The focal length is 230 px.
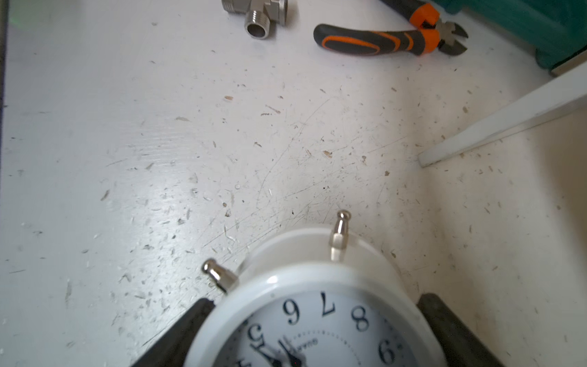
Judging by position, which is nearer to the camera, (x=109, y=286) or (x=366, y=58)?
(x=109, y=286)

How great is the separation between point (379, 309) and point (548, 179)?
0.274 metres

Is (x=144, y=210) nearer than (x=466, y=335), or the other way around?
(x=466, y=335)

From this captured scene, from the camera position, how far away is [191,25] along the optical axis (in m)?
0.200

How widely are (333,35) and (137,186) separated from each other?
0.189 meters

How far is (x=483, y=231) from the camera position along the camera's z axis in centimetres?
19.4

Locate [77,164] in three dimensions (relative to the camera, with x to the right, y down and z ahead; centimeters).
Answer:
(-15.1, -1.3, 17.7)

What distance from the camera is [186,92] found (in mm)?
191

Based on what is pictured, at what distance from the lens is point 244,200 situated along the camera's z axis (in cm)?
18.2

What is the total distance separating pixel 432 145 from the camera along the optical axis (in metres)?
0.203

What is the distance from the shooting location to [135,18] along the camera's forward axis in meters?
0.196

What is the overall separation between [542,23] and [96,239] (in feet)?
1.341

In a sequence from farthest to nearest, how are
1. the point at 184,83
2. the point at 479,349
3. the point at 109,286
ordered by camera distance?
the point at 184,83, the point at 109,286, the point at 479,349

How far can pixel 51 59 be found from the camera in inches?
7.32

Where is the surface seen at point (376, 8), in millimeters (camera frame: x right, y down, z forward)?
(81, -159, 218)

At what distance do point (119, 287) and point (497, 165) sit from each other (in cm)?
32.3

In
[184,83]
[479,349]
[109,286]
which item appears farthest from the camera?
[184,83]

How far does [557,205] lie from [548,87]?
0.199 m

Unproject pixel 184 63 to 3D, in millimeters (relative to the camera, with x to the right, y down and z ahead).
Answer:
(-86, -91, 194)

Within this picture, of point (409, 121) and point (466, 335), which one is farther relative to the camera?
point (409, 121)

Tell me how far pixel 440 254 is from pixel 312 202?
117 millimetres

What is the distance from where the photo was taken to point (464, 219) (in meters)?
0.195

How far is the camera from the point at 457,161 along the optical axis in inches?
7.95
